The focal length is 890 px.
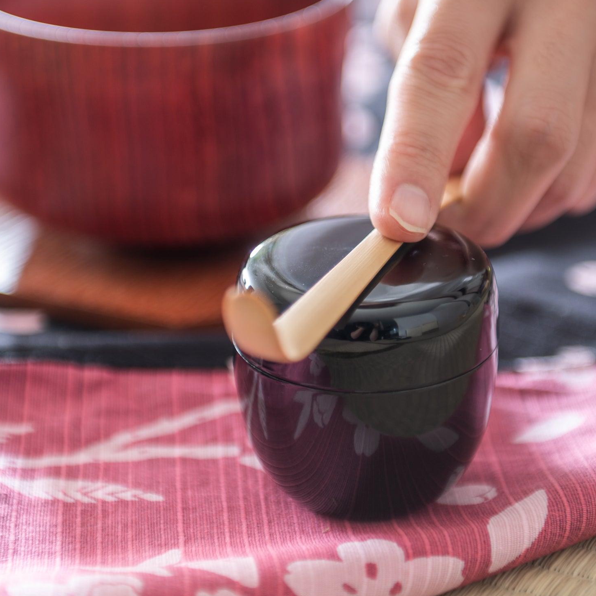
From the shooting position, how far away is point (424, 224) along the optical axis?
313 mm

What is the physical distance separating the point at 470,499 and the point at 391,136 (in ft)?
0.47

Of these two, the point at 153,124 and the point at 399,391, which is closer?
the point at 399,391

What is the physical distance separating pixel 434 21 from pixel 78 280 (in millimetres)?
234

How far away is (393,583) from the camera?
0.30 m

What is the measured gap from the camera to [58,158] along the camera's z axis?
449 mm

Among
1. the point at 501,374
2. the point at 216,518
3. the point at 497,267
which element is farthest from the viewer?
the point at 497,267

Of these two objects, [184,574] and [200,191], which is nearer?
[184,574]

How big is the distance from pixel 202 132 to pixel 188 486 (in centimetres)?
18

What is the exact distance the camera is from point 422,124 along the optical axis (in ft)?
1.17

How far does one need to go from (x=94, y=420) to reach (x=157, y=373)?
41 mm

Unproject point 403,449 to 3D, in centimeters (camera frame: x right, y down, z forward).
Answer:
(4, 5, 30)

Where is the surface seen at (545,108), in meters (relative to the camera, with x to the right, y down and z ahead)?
(0.11, -0.08, 0.39)

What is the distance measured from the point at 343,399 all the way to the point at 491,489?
0.29 feet

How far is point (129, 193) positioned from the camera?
0.45 metres

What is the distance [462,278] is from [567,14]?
0.59 ft

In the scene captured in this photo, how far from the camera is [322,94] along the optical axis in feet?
1.53

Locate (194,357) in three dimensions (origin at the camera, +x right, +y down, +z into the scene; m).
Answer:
(-0.05, 0.03, 0.43)

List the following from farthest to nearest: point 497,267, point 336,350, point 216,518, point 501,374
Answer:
point 497,267 > point 501,374 > point 216,518 > point 336,350

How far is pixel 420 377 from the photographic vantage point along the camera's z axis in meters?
0.29

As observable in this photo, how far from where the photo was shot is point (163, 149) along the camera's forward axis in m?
0.44

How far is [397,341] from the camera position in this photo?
28 centimetres

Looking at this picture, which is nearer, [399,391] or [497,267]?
[399,391]
